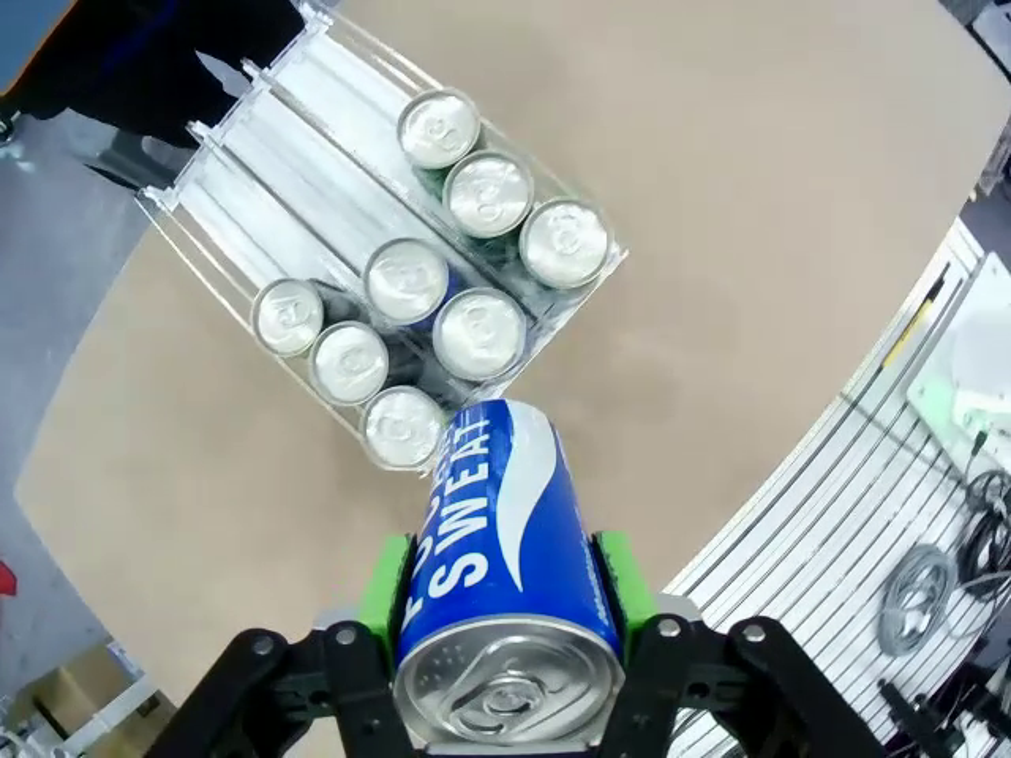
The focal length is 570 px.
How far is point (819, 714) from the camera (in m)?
0.075
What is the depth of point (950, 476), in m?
0.557
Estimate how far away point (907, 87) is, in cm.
41.7
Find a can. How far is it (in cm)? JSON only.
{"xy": [511, 646], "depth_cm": 10.1}
